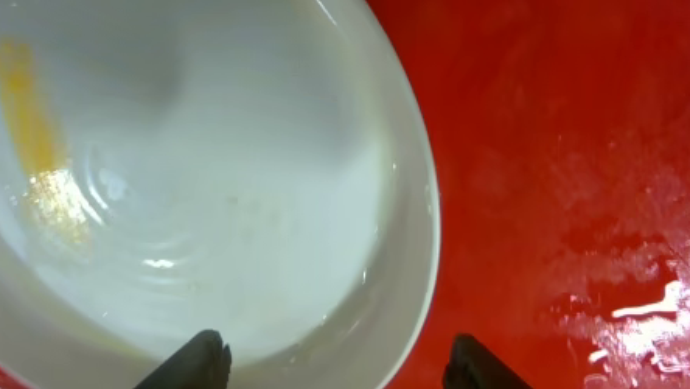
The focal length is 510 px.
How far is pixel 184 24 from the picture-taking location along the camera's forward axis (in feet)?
0.414

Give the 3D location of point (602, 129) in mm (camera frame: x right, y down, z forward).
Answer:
(60, -15, 118)

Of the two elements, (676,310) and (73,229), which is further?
(73,229)

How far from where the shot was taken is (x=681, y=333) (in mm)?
136

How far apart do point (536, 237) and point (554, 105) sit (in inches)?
1.40

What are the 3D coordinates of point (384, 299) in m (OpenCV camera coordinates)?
(0.011, 0.031, 0.149)

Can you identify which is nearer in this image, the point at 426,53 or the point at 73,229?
the point at 426,53

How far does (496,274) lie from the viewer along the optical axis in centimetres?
14.1

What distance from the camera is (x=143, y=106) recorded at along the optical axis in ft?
0.464

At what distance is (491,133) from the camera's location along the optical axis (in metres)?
0.124

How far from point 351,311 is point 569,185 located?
7.2cm

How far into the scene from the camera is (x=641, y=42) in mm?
108

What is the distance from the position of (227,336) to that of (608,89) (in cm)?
13.7

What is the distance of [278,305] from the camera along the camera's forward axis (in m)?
0.163

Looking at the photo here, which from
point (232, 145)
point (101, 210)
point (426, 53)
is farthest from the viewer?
point (101, 210)

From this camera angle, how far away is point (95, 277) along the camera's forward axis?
0.177 metres

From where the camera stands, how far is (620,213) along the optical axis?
126 millimetres

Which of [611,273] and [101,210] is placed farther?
[101,210]

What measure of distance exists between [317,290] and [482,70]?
0.081 m

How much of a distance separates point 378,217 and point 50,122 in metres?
0.104

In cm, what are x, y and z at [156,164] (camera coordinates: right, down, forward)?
(-5.7, -0.9, 15.0)

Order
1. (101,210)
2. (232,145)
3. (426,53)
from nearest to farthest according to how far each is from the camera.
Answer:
(426,53), (232,145), (101,210)

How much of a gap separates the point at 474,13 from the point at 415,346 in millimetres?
99
